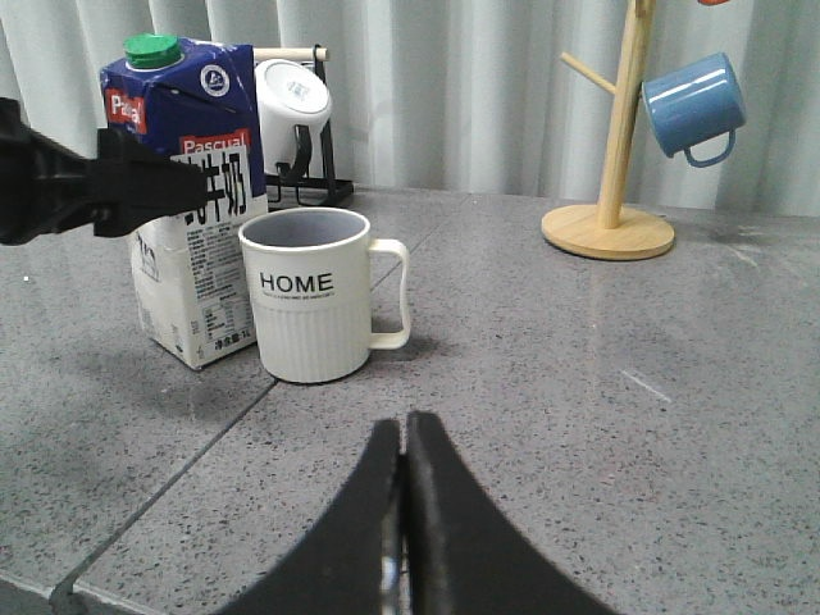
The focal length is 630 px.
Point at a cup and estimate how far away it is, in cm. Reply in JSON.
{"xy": [305, 255], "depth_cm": 36.7}
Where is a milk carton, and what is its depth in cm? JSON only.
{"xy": [181, 92], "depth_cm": 35.9}
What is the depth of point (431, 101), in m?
0.79
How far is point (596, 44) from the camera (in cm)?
68.8
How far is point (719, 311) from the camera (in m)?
0.48
